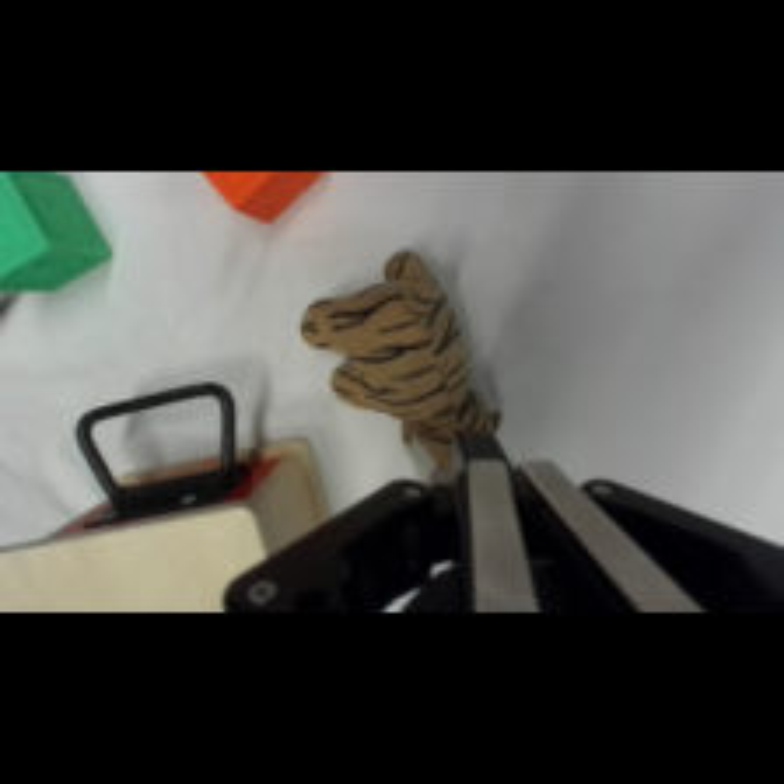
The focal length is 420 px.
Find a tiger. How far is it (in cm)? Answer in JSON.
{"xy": [400, 358], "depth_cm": 20.6}
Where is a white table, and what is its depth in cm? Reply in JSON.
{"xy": [649, 299], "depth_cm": 26.1}
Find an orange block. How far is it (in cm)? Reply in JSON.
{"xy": [264, 190], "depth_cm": 22.4}
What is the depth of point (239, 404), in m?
0.295
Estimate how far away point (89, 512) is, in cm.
26.6
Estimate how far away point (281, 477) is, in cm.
26.1
